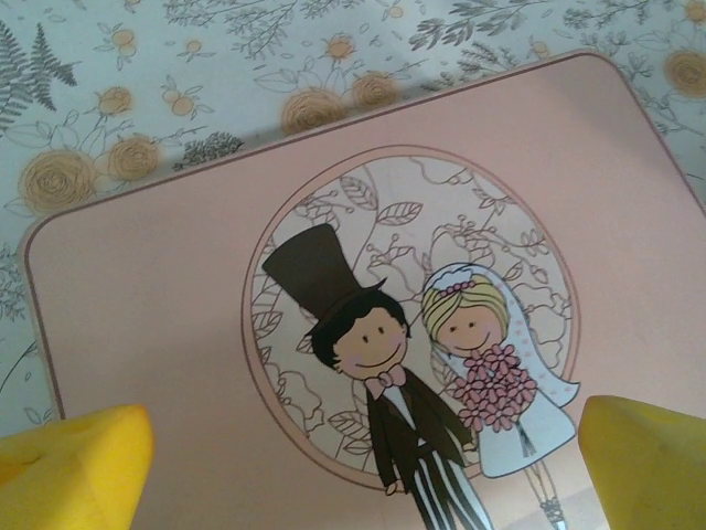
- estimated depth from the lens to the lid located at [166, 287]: 14 centimeters.
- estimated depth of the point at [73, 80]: 25 centimeters.
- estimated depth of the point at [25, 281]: 14 centimeters.
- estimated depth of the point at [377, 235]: 15 centimeters.
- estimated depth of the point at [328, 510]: 13 centimeters.
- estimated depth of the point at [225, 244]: 15 centimeters.
